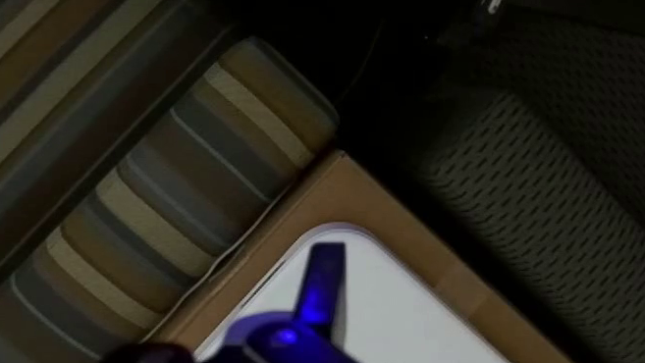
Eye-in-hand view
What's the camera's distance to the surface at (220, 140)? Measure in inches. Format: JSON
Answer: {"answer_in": 26.5}
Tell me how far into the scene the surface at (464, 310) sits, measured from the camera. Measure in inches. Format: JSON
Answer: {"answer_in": 26.8}
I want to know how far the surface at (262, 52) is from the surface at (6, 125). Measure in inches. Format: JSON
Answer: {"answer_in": 12.9}
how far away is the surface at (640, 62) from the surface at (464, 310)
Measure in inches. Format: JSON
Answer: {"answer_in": 17.7}
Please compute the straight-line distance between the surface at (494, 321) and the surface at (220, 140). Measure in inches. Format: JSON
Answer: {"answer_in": 12.3}
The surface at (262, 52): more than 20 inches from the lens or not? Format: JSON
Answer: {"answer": true}
